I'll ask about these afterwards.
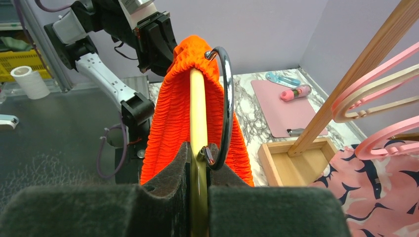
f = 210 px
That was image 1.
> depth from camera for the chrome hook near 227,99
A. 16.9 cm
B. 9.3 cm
B
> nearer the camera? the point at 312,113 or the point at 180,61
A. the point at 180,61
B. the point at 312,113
A
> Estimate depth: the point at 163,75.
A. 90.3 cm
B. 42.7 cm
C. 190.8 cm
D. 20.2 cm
B
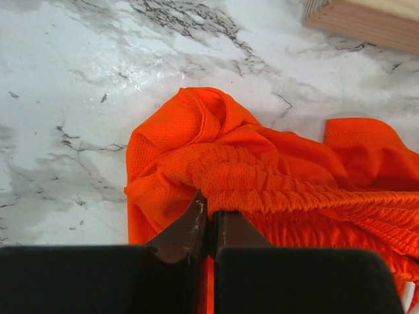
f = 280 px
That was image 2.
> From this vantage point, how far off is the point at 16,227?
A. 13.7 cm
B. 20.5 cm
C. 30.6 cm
B
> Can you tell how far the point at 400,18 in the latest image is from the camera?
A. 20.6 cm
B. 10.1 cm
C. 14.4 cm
C
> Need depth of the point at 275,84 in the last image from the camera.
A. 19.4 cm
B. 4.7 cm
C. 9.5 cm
A
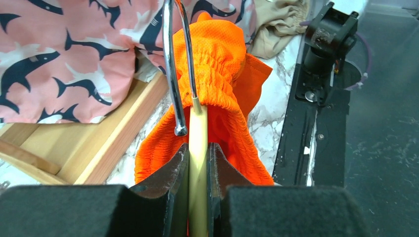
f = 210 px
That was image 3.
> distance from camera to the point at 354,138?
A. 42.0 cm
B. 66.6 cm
A
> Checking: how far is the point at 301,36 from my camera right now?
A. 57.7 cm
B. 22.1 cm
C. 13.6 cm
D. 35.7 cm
A
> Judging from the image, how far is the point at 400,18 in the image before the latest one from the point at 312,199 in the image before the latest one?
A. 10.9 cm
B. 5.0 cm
A
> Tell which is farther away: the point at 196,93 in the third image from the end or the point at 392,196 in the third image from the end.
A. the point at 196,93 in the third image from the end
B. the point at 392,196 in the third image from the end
B
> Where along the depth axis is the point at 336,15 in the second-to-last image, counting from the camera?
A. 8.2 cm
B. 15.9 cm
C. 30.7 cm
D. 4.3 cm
B
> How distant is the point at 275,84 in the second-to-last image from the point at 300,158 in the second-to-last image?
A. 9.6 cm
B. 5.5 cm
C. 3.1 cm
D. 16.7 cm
B
